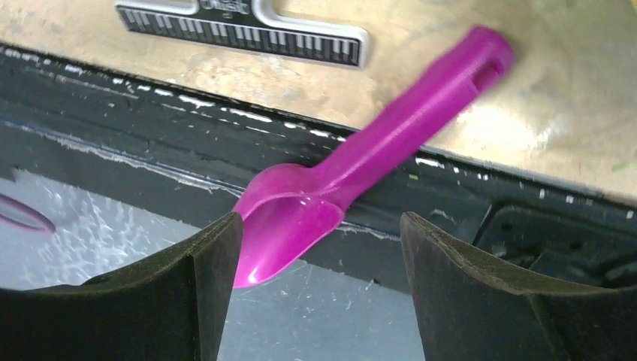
**Question:** Which way should I slide the crop box to centre the handle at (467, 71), right or left?
**Answer:** right

**Question:** Suppose the photo fades out column by column, beginning on the right. Is the handle gone before the middle of the picture?
**Answer:** yes

